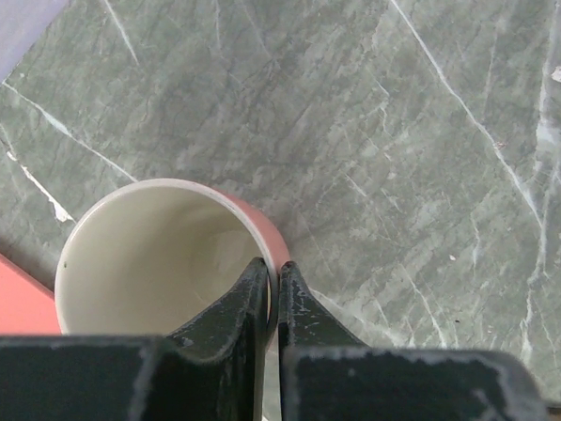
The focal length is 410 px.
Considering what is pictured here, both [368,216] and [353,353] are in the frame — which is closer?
[353,353]

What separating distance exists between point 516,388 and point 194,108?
243 millimetres

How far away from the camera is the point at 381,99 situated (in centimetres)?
23.2

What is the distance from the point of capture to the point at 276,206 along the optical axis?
24.2 centimetres

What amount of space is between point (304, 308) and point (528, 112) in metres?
0.197

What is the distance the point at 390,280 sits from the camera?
9.09 inches

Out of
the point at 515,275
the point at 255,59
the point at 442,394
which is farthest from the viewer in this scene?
the point at 255,59

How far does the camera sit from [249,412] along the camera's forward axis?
0.086 metres

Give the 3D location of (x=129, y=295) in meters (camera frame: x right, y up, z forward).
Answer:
(-0.063, -0.036, 0.171)

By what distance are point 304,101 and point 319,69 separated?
2.1 cm

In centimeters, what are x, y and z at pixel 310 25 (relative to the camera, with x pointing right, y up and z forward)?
(1.8, 10.8, 23.9)

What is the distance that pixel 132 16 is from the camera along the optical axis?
10.11 inches

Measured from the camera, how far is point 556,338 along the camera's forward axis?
21.6cm

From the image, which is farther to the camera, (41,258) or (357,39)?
(41,258)

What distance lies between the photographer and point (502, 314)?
8.69 inches

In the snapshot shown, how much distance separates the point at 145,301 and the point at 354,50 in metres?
0.177

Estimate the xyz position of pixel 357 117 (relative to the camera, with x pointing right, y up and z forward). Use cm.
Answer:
(4.5, 5.4, 23.4)

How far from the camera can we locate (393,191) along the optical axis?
231 millimetres

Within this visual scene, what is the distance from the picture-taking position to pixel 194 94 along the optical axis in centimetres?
25.0

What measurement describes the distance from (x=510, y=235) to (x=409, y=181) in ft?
0.207

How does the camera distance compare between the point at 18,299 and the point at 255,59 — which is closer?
the point at 255,59

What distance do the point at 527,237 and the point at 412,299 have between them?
0.072 m

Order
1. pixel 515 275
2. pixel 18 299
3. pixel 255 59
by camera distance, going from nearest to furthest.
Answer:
pixel 515 275 < pixel 255 59 < pixel 18 299
